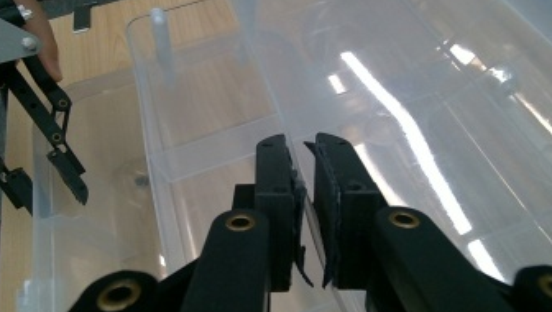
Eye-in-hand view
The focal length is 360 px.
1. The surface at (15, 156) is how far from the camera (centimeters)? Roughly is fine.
roughly 35 cm
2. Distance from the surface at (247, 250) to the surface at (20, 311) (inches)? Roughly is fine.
roughly 7 in
